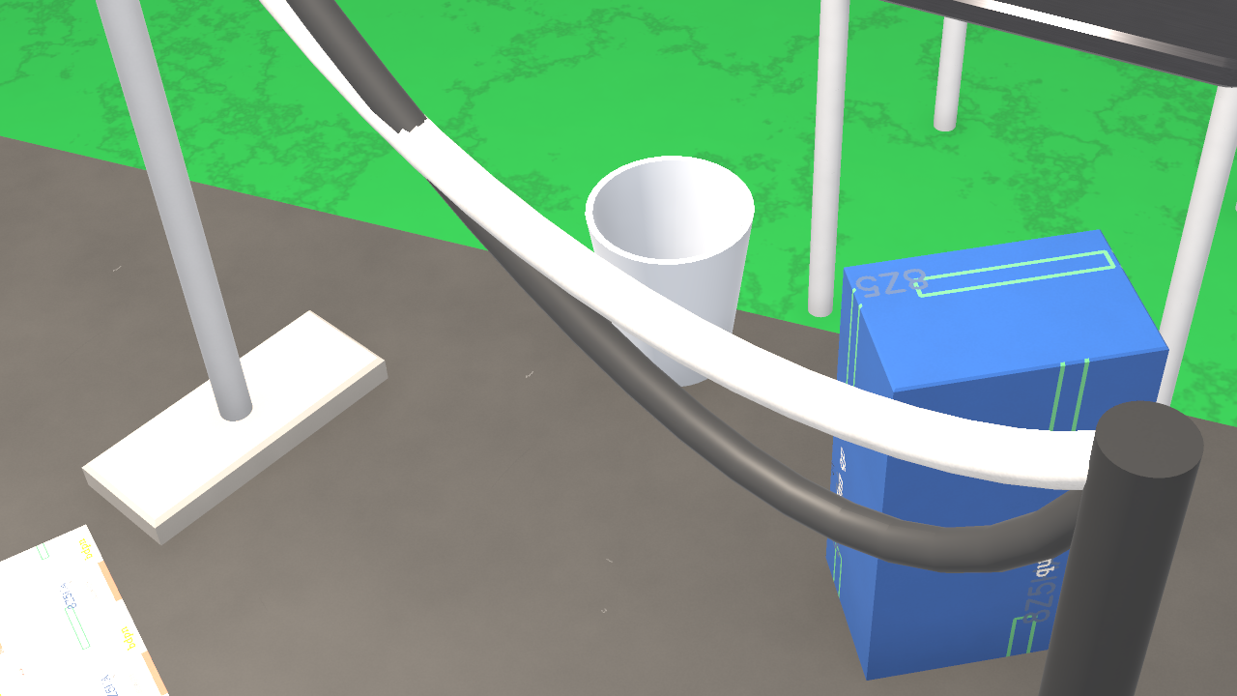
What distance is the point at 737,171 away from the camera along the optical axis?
7.006 ft

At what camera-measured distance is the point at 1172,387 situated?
1.761m

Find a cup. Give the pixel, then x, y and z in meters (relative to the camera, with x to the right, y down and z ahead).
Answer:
(676, 227), at (0.025, -0.053, 0.758)

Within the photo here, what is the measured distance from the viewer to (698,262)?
2.270 feet

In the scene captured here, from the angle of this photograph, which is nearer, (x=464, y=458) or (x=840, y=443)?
(x=840, y=443)

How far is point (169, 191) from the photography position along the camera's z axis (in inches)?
25.34

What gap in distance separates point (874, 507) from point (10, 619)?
13.53 inches

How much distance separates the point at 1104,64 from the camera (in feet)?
7.417

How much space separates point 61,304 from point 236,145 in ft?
4.750

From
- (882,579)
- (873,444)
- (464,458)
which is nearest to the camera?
(873,444)

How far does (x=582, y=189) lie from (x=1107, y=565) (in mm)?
1769

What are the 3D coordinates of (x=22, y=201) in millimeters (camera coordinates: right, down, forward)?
(-300, -74, 868)

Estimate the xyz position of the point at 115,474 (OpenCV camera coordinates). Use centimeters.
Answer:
(-20.8, 5.2, 71.2)

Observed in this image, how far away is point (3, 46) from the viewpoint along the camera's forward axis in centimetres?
240.8

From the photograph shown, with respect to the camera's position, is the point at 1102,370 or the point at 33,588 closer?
the point at 1102,370

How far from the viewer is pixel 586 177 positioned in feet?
7.024

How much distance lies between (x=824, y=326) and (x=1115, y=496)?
1.574 meters

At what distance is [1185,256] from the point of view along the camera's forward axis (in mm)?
1640
